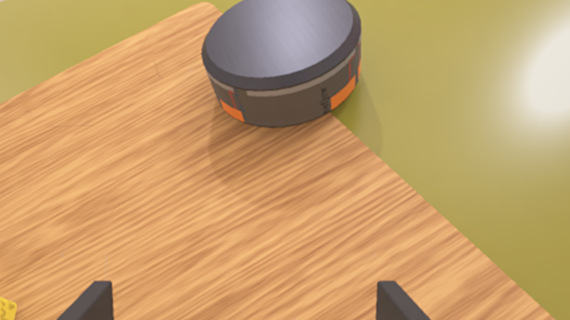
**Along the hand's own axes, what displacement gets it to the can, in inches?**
I'd say 0.7 in to the right, 3.5 in up and 2.8 in forward.

